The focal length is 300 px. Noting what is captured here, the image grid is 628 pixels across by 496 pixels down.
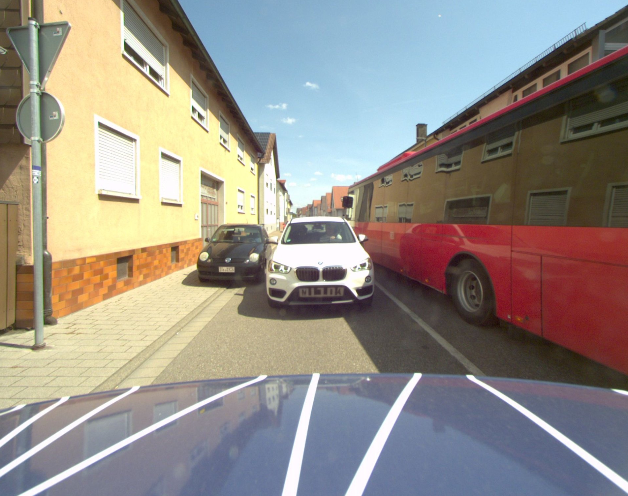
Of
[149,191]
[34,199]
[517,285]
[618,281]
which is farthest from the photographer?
[149,191]

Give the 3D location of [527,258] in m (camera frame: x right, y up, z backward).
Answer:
(2.26, -0.10, -3.16)

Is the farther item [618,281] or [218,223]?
[218,223]

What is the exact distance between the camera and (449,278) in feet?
15.5

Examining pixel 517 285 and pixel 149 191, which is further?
pixel 149 191

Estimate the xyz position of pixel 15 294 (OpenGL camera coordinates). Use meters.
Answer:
(-3.92, -0.60, -4.05)

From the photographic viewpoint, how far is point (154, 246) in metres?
7.53

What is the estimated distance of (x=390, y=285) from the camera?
760 centimetres

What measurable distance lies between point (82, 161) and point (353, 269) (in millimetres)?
4888

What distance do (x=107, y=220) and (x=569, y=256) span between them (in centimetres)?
698

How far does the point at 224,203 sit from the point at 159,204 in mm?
6300

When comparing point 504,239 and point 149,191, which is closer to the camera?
point 504,239

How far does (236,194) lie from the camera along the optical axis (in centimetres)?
1622

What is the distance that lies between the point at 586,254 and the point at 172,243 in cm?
875

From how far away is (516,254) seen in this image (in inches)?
131

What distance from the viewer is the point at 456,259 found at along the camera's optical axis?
4506mm

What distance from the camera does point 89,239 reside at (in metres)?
5.30

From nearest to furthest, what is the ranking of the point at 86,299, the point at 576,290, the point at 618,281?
the point at 618,281
the point at 576,290
the point at 86,299

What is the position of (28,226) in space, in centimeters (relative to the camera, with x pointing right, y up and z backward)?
(-382, 30, -405)

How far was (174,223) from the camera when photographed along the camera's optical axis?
859 cm

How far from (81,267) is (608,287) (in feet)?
22.0

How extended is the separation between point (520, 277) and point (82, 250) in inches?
254

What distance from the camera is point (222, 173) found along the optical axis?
13457 mm
